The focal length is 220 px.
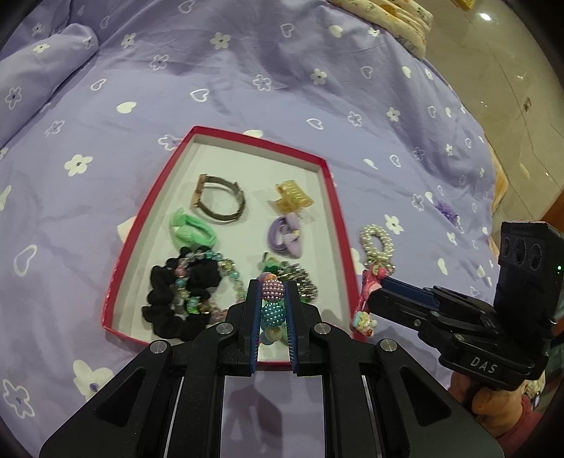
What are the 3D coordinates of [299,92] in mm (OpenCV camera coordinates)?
(63, -320, 424)

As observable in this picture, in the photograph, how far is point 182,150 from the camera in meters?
0.26

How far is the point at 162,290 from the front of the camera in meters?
0.15

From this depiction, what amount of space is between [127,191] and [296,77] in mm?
425

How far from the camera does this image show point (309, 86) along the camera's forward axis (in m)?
0.42

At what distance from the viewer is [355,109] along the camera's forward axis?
1.536ft

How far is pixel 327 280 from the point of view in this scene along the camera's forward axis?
225 millimetres

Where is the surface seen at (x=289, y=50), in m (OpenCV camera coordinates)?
(0.039, -0.403, 0.358)

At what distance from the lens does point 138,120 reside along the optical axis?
0.882 feet

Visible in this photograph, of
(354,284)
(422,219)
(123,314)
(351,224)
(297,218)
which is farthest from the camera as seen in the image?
(422,219)

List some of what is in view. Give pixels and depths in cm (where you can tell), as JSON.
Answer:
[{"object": "beaded strand", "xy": [271, 303]}, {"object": "bed", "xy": [247, 70], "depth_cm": 37.2}, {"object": "red tray", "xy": [337, 226], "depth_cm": 25.6}]

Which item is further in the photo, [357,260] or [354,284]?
[357,260]

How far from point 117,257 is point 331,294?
21.5 cm

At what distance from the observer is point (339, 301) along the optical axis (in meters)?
0.21

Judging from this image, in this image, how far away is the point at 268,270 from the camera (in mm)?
198

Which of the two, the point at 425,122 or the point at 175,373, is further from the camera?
the point at 425,122

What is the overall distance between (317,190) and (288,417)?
288mm

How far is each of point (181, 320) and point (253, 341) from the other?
0.289 ft
